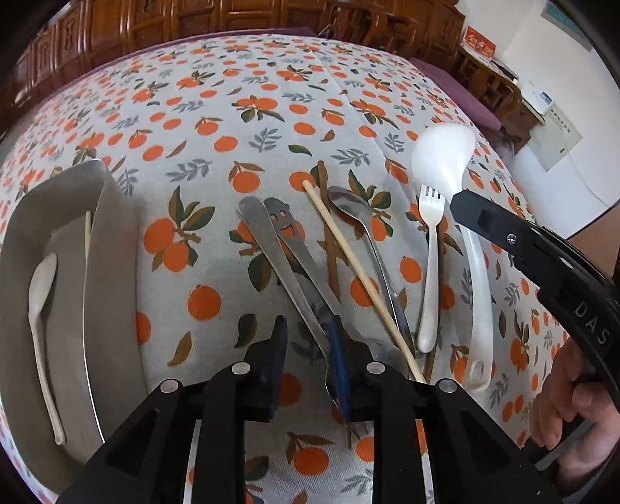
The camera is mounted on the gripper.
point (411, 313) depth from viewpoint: 6 inches.
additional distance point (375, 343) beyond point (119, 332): 2 inches.
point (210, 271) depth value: 5 inches.
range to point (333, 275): 6 inches.
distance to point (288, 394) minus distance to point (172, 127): -2 inches.
